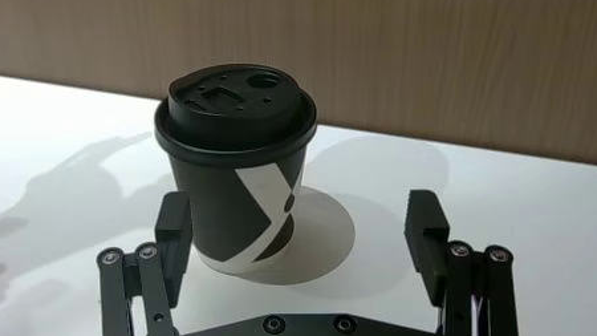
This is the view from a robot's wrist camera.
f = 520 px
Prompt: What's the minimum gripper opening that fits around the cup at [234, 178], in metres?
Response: About 0.078 metres.

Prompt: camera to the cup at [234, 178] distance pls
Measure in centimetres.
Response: About 26.4 centimetres from the camera.

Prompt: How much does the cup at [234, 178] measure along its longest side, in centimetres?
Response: It measures roughly 11.5 centimetres.

